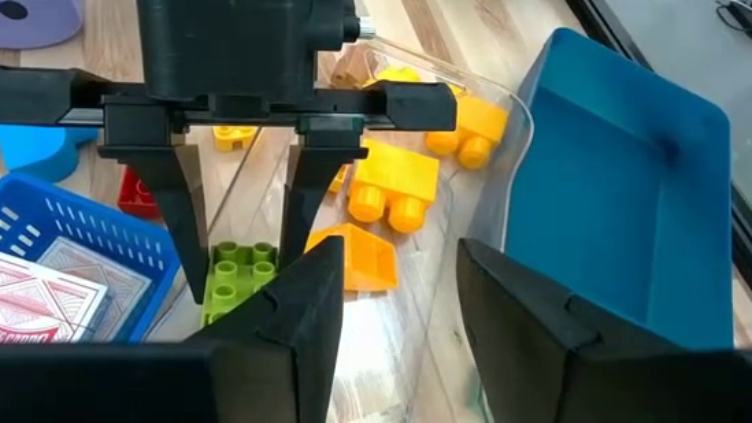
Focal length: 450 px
Distance from the fingertips to the green brick @ [243, 264]: 5 inches.
The lateral offset of the small blue tray @ [621, 225] from the gripper fingertips is 9 inches to the right.
The approach depth from the fingertips to the small blue tray @ [621, 225] is about 11 inches.
